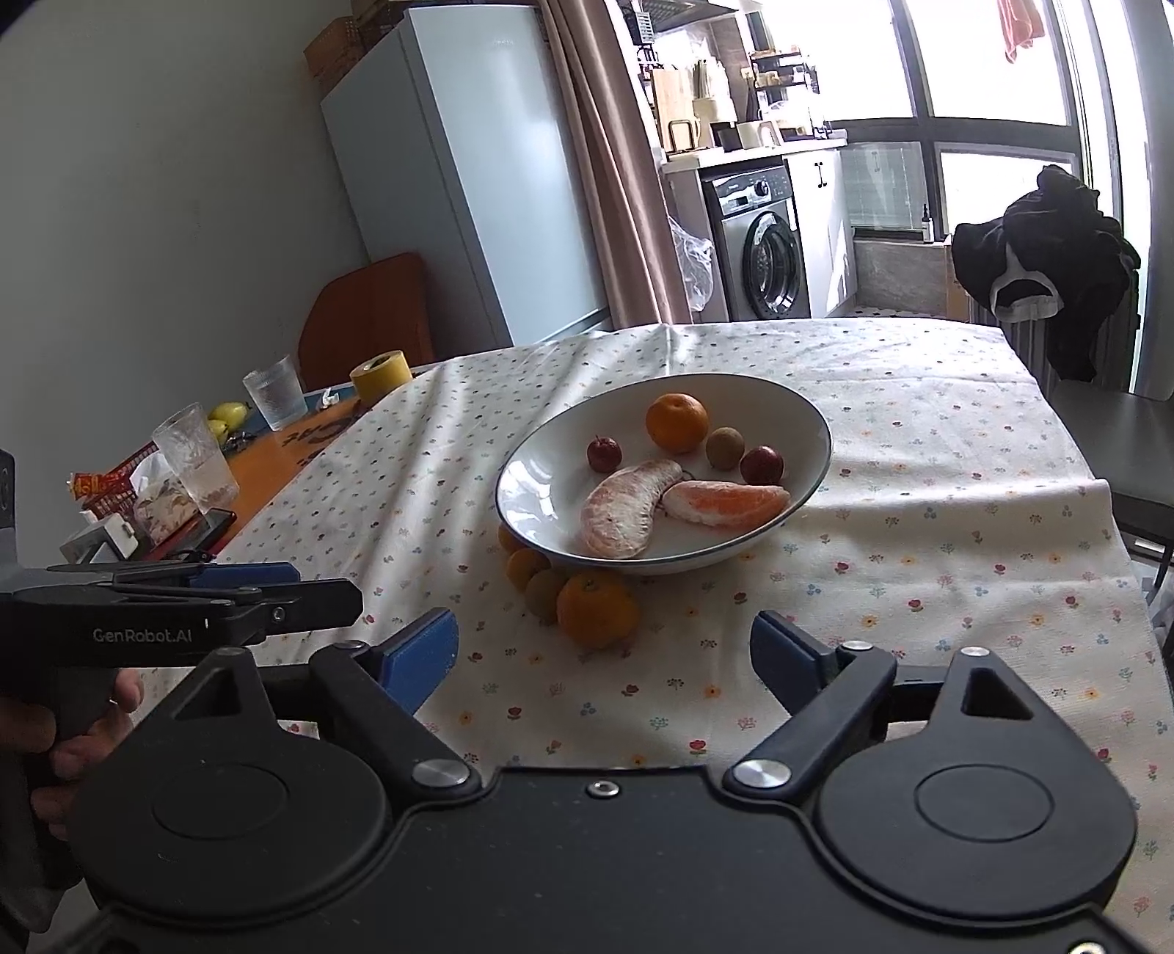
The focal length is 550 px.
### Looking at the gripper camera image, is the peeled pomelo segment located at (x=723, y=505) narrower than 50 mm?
yes

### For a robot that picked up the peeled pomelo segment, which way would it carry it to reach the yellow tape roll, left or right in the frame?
left

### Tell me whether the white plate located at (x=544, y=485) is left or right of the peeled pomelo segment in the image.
left

